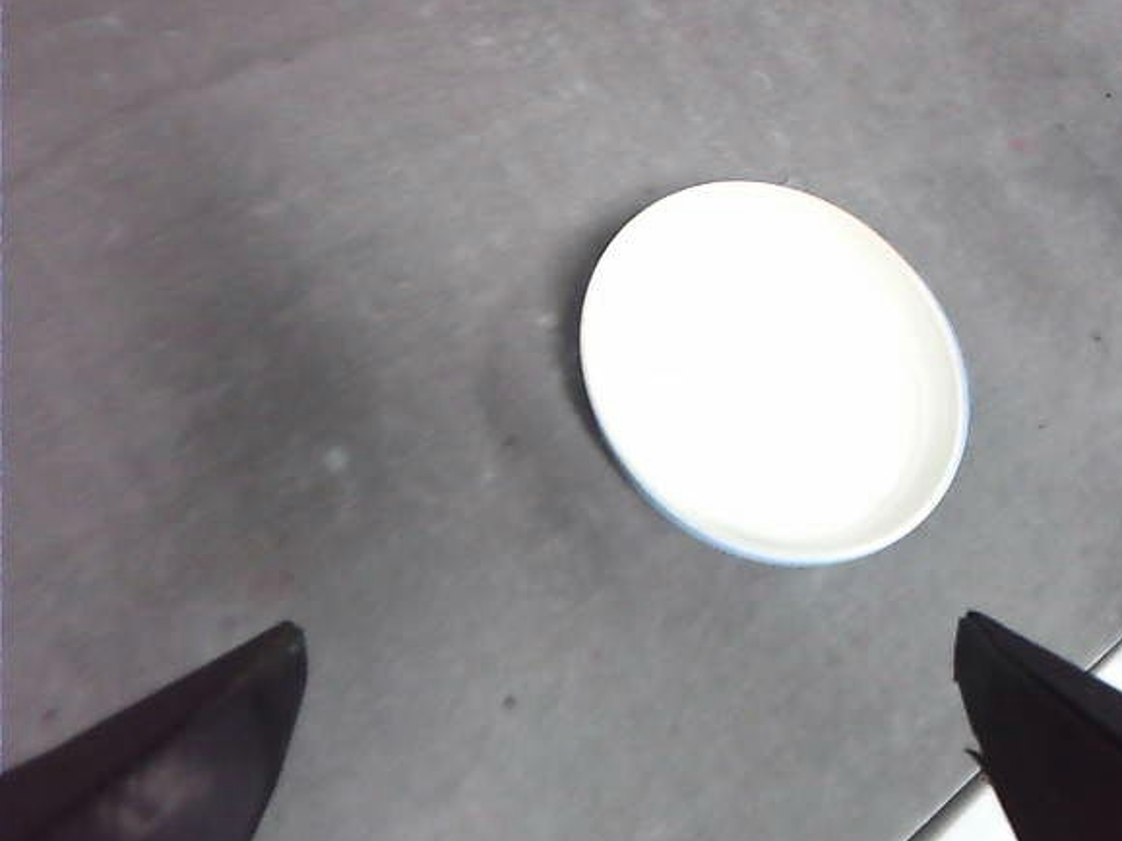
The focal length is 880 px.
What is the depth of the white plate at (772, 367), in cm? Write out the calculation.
Real size ≈ 20.3 cm
Edges: (624, 227), (919, 522)
Apparent size = √((919 − 624)² + (522 − 227)²) = 417 px
Depth = focal length × real size ÷ apparent size = 880 × 20.3 ÷ 417 = 42.8 cm
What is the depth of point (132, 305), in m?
0.414
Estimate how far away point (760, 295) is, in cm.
47.0
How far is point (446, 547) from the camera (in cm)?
40.5
